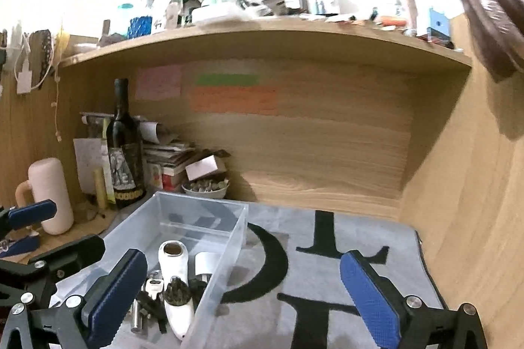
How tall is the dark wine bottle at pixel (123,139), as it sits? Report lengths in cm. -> 25.9 centimeters
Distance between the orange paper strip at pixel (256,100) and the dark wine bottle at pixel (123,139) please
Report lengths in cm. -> 29.1 centimeters
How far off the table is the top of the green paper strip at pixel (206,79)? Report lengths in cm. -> 28.2 centimeters
